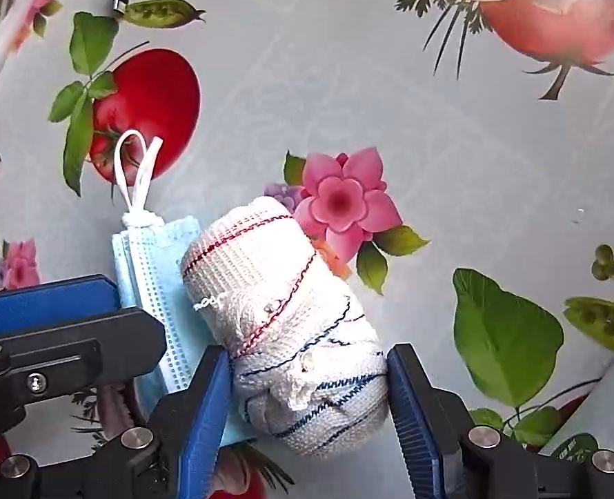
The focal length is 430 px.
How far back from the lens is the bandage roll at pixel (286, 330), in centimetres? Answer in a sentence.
I'd estimate 11.0 cm.
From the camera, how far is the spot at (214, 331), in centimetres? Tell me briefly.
11.8 cm, roughly.
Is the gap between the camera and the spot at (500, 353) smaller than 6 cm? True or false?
False.
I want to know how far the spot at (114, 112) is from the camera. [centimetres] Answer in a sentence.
Its depth is about 18.5 cm.
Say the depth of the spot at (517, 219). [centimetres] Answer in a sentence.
I'd say 13.3 cm.
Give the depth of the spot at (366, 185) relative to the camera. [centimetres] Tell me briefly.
Close to 14.8 cm.
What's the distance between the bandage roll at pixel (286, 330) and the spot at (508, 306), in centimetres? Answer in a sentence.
My estimate is 7.7 cm.
